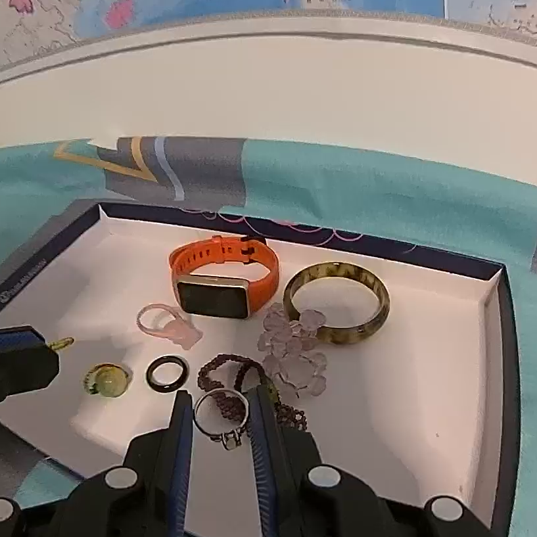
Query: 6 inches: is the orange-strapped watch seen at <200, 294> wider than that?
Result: no
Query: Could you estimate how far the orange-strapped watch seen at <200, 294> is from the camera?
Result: 9.0 inches
